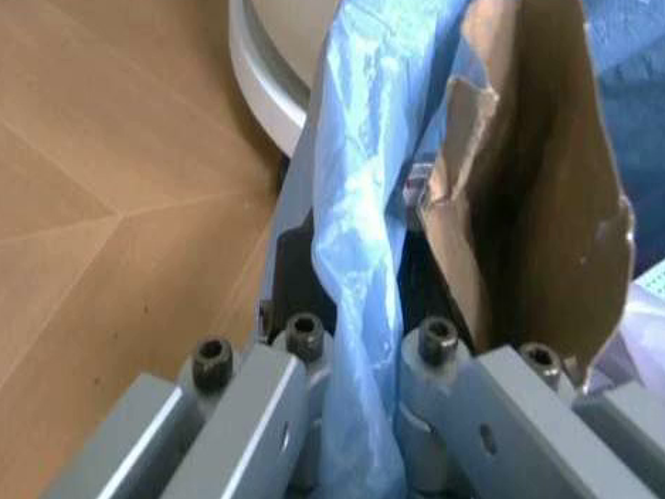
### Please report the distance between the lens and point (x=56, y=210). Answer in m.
Point (x=56, y=210) sits about 0.478 metres away.

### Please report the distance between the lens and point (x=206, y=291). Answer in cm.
The camera is 47.8 centimetres from point (x=206, y=291).

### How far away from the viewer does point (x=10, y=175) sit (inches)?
It's roughly 19.0 inches from the lens.

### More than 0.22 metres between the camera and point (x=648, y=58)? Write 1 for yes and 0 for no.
0

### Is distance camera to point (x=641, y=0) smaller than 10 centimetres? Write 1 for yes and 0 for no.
0

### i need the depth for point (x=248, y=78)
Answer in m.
I'd say 0.483 metres.

